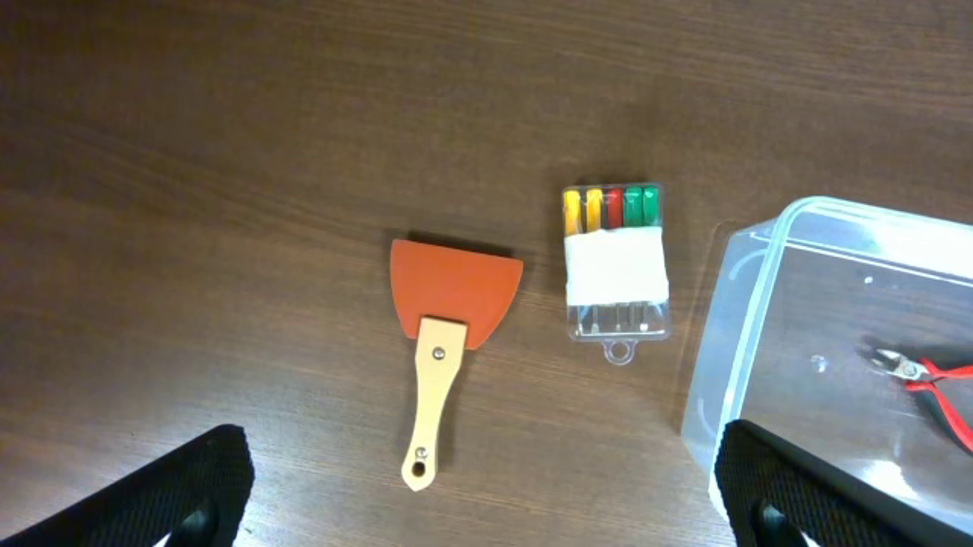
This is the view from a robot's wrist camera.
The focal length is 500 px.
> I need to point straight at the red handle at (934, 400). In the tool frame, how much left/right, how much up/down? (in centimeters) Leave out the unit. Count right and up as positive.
31.8, -16.2
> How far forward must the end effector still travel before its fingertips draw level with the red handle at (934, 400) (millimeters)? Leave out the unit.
203
